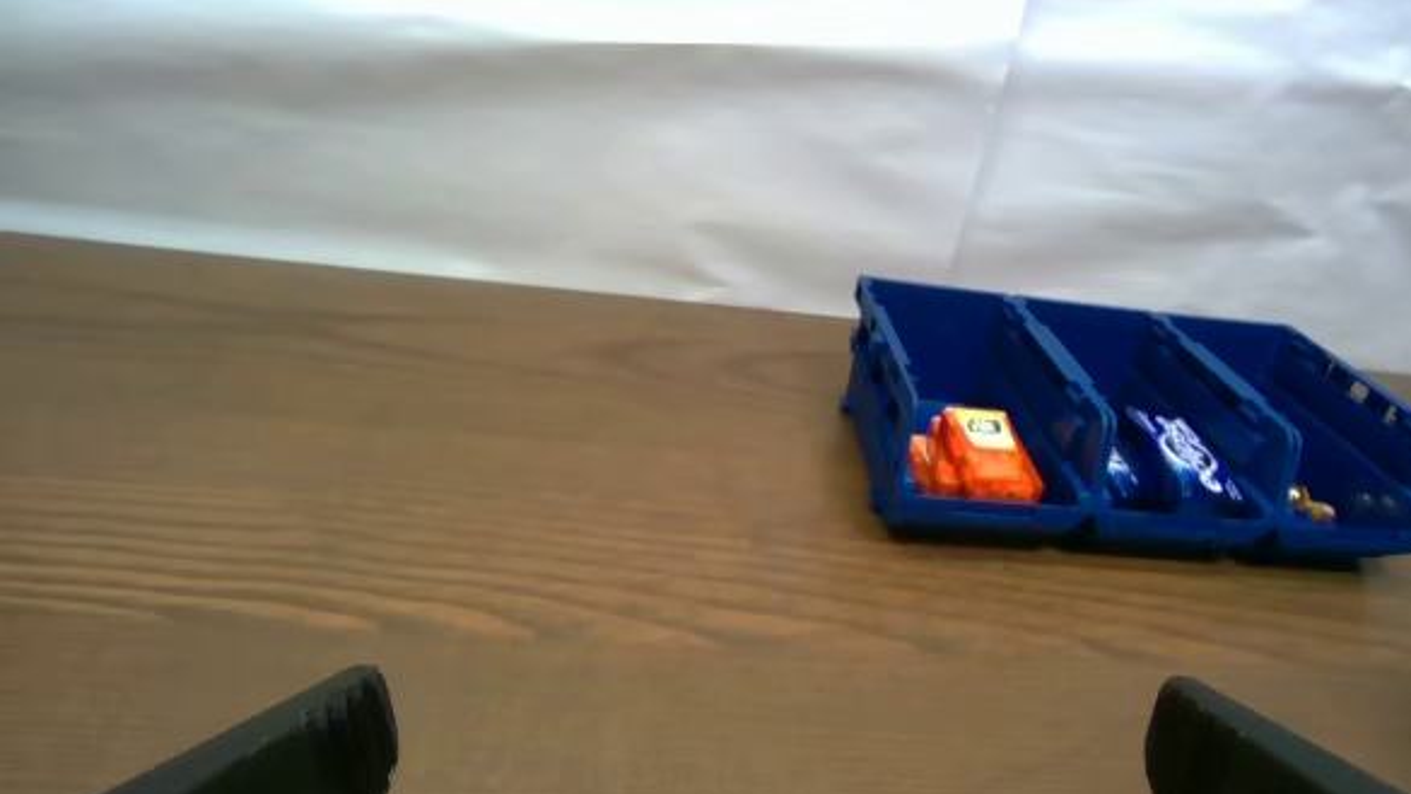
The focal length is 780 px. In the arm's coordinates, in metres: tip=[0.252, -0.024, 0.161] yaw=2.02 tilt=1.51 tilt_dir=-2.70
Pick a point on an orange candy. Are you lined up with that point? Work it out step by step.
Orange candy: pixel (978, 452)
Going straight down, the gripper lands: below the image
Error right in the image: about 0.112 m
Error up in the image: about 0.277 m
Image right, in the arm's axes = (cos(yaw), sin(yaw)) = (cos(2.02), sin(2.02)) = (-0.434, 0.901)
Image up, in the arm's axes = (-sin(yaw), cos(yaw)) = (-0.901, -0.434)
Move = error right * image right + error up * image up = 0.112 * (-0.434, 0.901) + 0.277 * (-0.901, -0.434) = (-0.298, -0.019) m
New position = tip + move = (0.252, -0.024) + (-0.298, -0.019) = (-0.046, -0.043) m
Distance to move = sqrt((-0.298)^2 + (-0.019)^2) = 0.299 m
Lined up (within 0.02 m)? 0.299 >= 0.02, so no
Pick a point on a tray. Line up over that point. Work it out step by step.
Tray: pixel (956, 503)
Going straight down, the gripper lands: below the image
Error right in the image: about 0.100 m
Error up in the image: about 0.247 m
Image right, in the arm's axes = (cos(yaw), sin(yaw)) = (cos(2.02), sin(2.02)) = (-0.434, 0.901)
Image up, in the arm's axes = (-sin(yaw), cos(yaw)) = (-0.901, -0.434)
Move = error right * image right + error up * image up = 0.100 * (-0.434, 0.901) + 0.247 * (-0.901, -0.434) = (-0.266, -0.017) m
New position = tip + move = (0.252, -0.024) + (-0.266, -0.017) = (-0.014, -0.041) m
Distance to move = sqrt((-0.266)^2 + (-0.017)^2) = 0.267 m
Already lined up (within 0.02 m)? 0.267 >= 0.02, so no
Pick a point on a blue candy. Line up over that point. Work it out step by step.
Blue candy: pixel (1183, 450)
Going straight down, the gripper lands: below the image
Error right in the image: about 0.226 m
Error up in the image: about 0.301 m
Image right, in the arm's axes = (cos(yaw), sin(yaw)) = (cos(2.02), sin(2.02)) = (-0.434, 0.901)
Image up, in the arm's axes = (-sin(yaw), cos(yaw)) = (-0.901, -0.434)
Move = error right * image right + error up * image up = 0.226 * (-0.434, 0.901) + 0.301 * (-0.901, -0.434) = (-0.369, 0.073) m
New position = tip + move = (0.252, -0.024) + (-0.369, 0.073) = (-0.117, 0.049) m
Distance to move = sqrt((-0.369)^2 + 0.073^2) = 0.376 m
Already lined up (within 0.02 m)? 0.376 >= 0.02, so no
